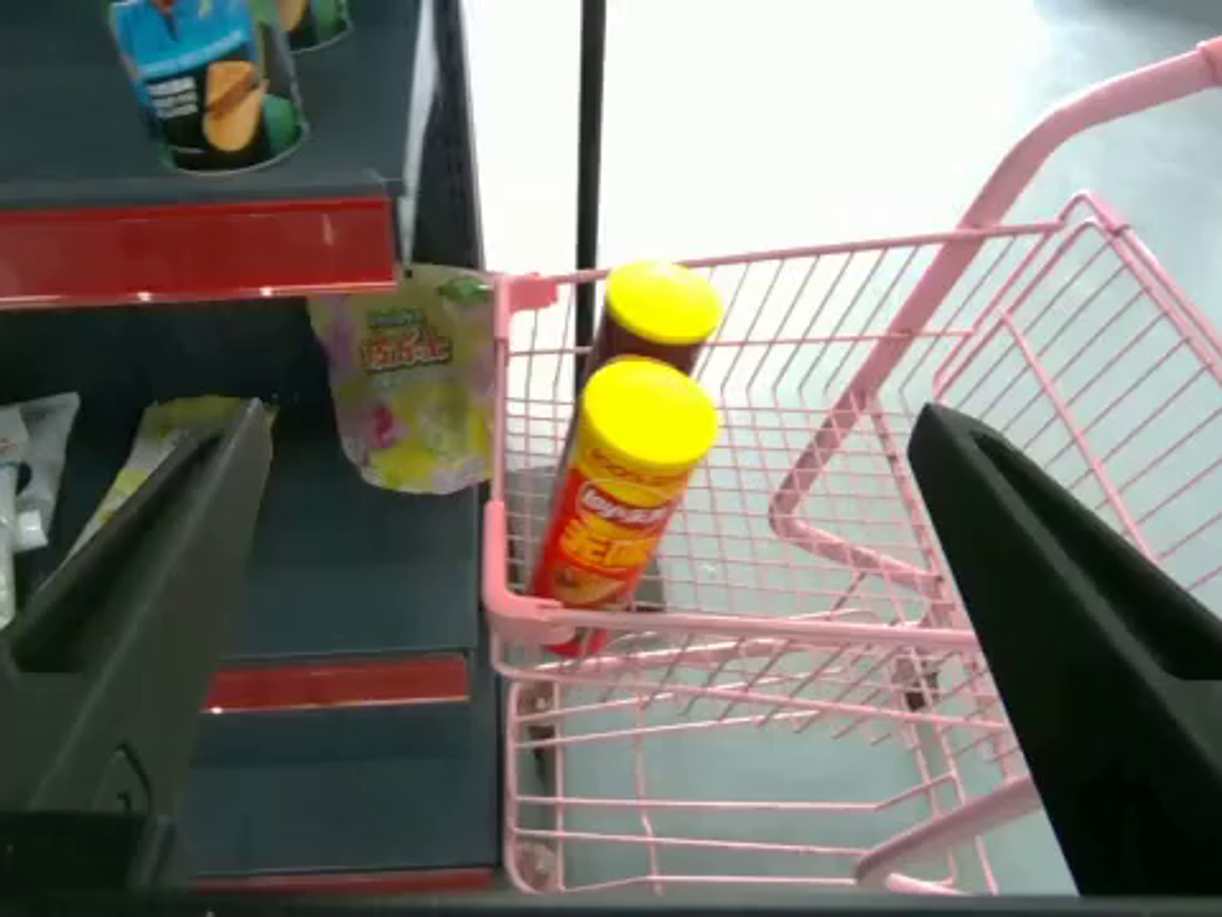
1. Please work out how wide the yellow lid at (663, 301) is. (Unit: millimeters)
63 mm
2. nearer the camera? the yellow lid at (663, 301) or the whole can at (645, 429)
The whole can
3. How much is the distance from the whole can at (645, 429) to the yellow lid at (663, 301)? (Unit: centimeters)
10.7 cm
